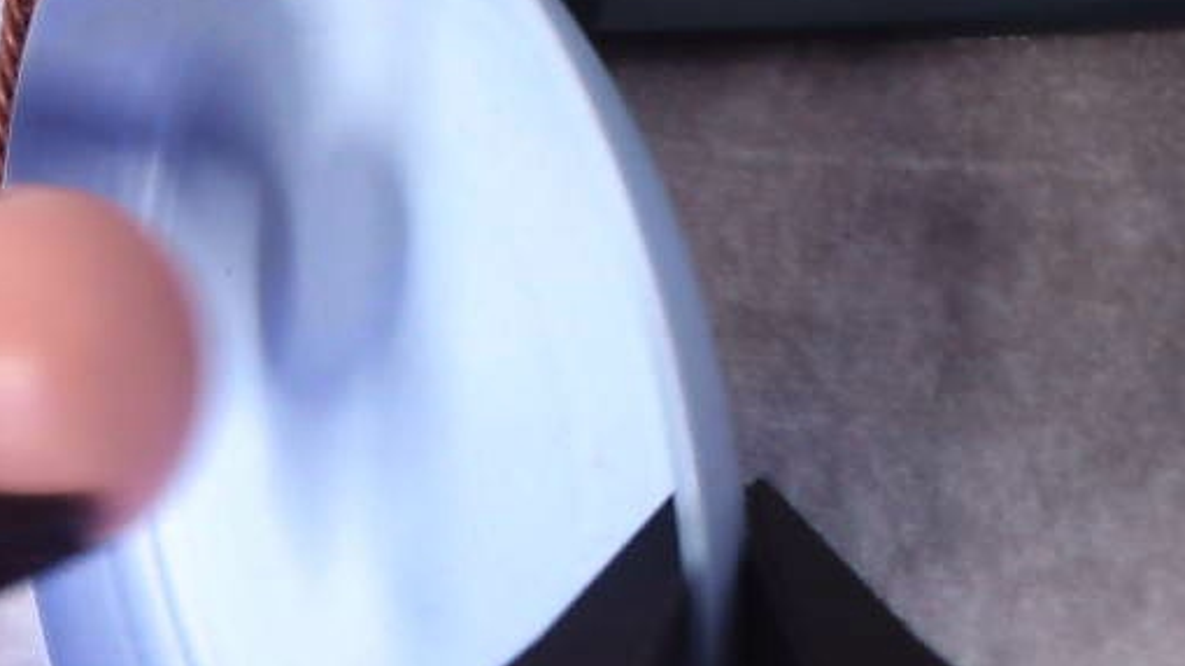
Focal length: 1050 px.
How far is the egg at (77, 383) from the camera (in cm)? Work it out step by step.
True span: about 4.8 cm
Opposite edges: (77, 192), (77, 494)
Span in pixels = 494 - 192 = 302 px
Distance from the camera = focal length * true span / span in pixels = 1050 * 4.8 / 302 = 16.7 cm
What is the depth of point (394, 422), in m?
0.172
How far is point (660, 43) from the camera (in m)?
0.264
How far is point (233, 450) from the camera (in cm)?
20.1
